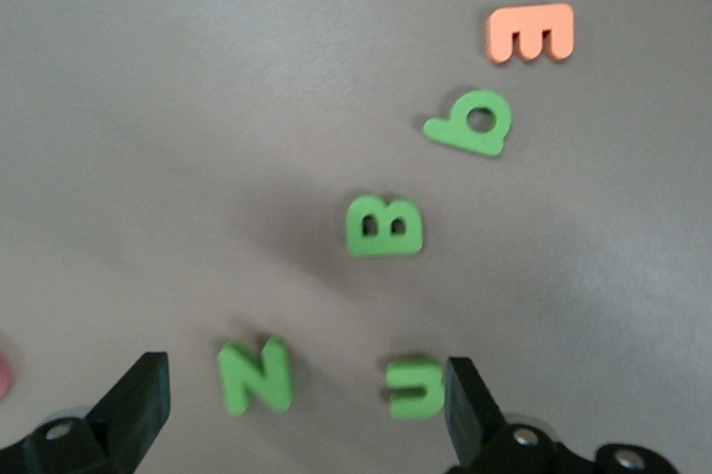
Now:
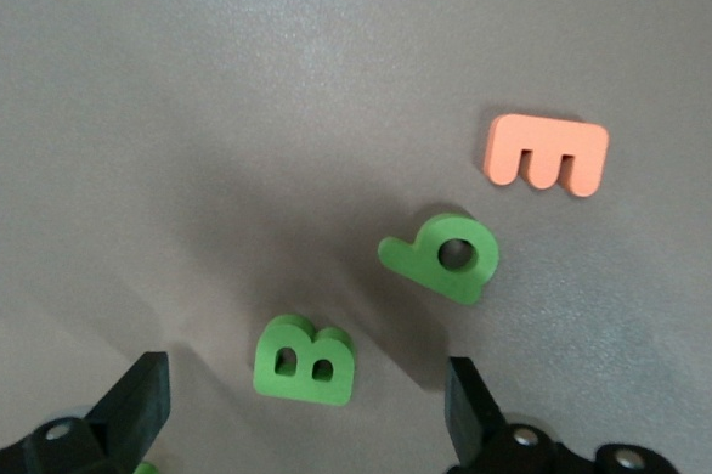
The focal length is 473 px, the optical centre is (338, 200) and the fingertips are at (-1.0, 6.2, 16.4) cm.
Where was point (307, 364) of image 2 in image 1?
[384, 223]
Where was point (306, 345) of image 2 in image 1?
[381, 210]
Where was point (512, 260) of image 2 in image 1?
[521, 116]
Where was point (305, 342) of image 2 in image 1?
[382, 207]
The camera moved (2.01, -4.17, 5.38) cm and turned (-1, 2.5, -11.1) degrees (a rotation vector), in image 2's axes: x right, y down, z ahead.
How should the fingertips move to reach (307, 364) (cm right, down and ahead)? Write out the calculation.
In image 1: (384, 223)
Lens distortion: small
Without the rotation = (384, 223) rotated by (1, -2.5, 11.1) degrees = (359, 221)
Parallax in y = 221 − 364 = -143 px
Pixels from centre = 221 − 200 = 21 px
Depth = (focal length × move down − pixels from centre × move ahead) ÷ parallax = (473 × (-4.17) − 21 × 5.38) ÷ (-143) = (-1972.41 − 112.98) ÷ (-143) = -2085.39 ÷ (-143) = 14.6 cm
Right of the camera = (x − centre x) × depth ÷ focal length = (307 − 338) × 14.6 ÷ 473 = -1.0 cm
Down from the camera = (y − centre y) × depth ÷ focal length = (364 − 200) × 14.6 ÷ 473 = 5.1 cm
From the fingertips = (right, down, depth) − fingertips = (-1.0, 5.1, 14.6) − (-1.0, 6.2, 16.4) = (0.0, -1.1, -1.8) cm
Would the fingertips close on that exact spot? maybe
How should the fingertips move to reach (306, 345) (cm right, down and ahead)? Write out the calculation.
In image 1: (381, 210)
Lens distortion: small
Without the rotation = (381, 210) rotated by (1, -2.5, 11.1) degrees = (358, 208)
Parallax in y = 208 − 345 = -137 px
Pixels from centre = 208 − 200 = 8 px
Depth = (focal length × move down − pixels from centre × move ahead) ÷ parallax = (473 × (-4.17) − 8 × 5.38) ÷ (-137) = (-1972.41 − 43.04) ÷ (-137) = -2015.45 ÷ (-137) = 14.7 cm
Right of the camera = (x − centre x) × depth ÷ focal length = (306 − 338) × 14.7 ÷ 473 = -1.0 cm
Down from the camera = (y − centre y) × depth ÷ focal length = (345 − 200) × 14.7 ÷ 473 = 4.5 cm
From the fingertips = (right, down, depth) − fingertips = (-1.0, 4.5, 14.7) − (-1.0, 6.2, 16.4) = (0.0, -1.7, -1.7) cm
Would the fingertips close on that exact spot? no
